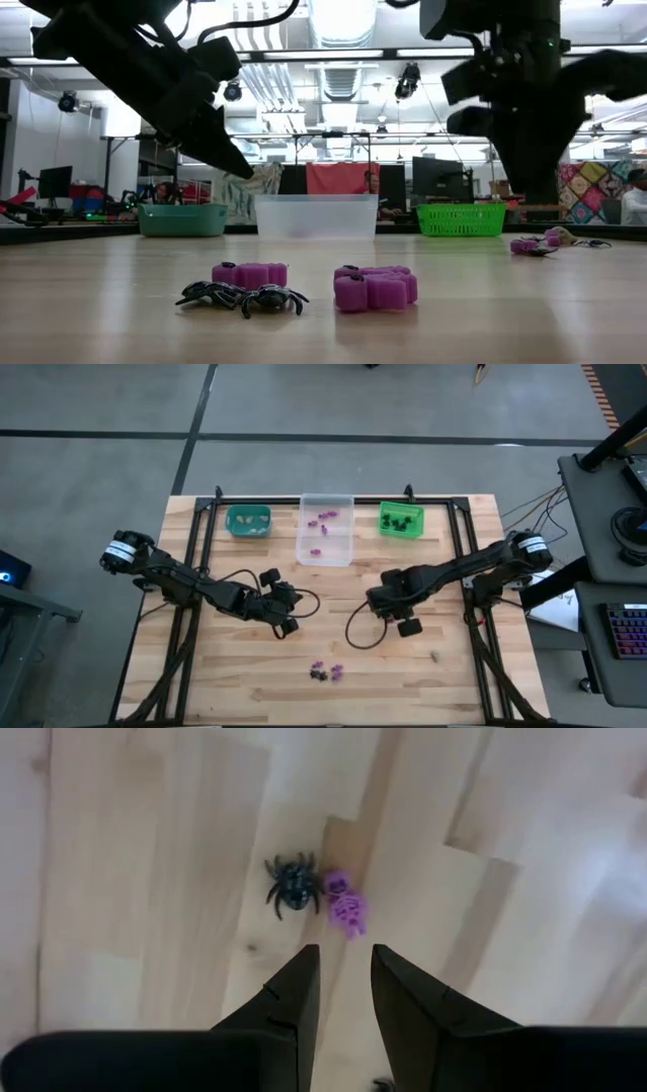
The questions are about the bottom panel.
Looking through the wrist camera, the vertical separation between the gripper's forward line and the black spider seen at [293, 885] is 0.4 inches up.
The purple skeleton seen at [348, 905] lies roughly 2.1 inches from the fingertips.
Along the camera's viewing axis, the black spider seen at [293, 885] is 6.1 inches out.
